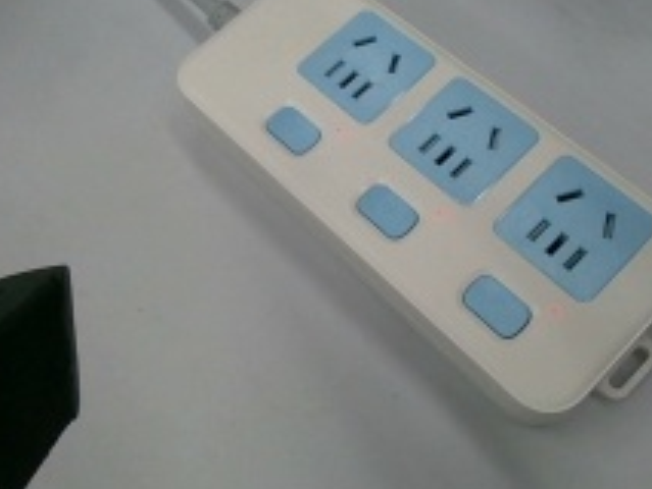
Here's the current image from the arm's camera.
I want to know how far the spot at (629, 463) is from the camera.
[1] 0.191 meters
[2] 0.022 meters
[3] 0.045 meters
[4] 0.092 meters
1
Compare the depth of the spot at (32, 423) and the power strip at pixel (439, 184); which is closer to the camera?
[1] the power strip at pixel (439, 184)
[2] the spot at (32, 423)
2
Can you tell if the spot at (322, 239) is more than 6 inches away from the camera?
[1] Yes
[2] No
1
